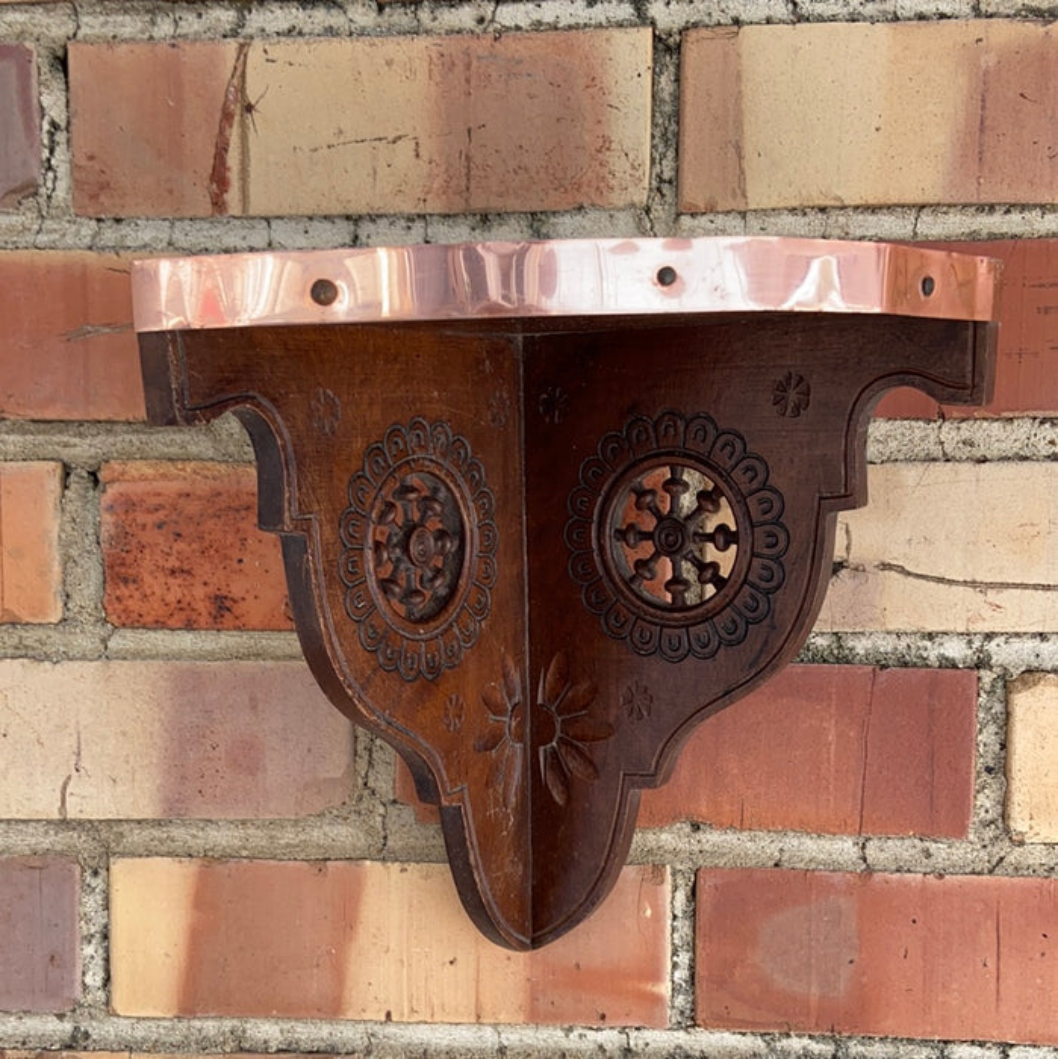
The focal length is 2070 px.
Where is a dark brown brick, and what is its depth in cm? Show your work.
Position in the image: (188, 549)
Edge pixels: (100, 478), (289, 624)
Size in pixels = sqrt((289 - 100)**2 + (624 - 478)**2) = 239 px
Actual size ~ 9.3 cm
Depth = focal length * actual size / size in pixels = 2070 * 9.3 / 239 = 80.5 cm
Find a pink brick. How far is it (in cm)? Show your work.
Position in the image: (370, 946)
Edge pixels: (115, 932), (665, 964)
Size in pixels = sqrt((665 - 115)**2 + (964 - 932)**2) = 551 px
Actual size ~ 22.0 cm
Depth = focal length * actual size / size in pixels = 2070 * 22.0 / 551 = 82.6 cm
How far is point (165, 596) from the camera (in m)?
0.814
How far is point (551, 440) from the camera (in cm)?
77.1
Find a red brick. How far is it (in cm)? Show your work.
Position in the image: (360, 123)
Edge pixels: (74, 132), (647, 118)
Size in pixels = sqrt((647 - 74)**2 + (132 - 118)**2) = 573 px
Actual size ~ 21.9 cm
Depth = focal length * actual size / size in pixels = 2070 * 21.9 / 573 = 79.1 cm
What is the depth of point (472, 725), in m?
0.758
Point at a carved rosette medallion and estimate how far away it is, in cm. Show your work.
Position in the image: (418, 548)
Edge pixels: (415, 678), (421, 421)
Size in pixels = sqrt((421 - 415)**2 + (678 - 421)**2) = 257 px
Actual size ~ 9.1 cm
Depth = focal length * actual size / size in pixels = 2070 * 9.1 / 257 = 73.3 cm
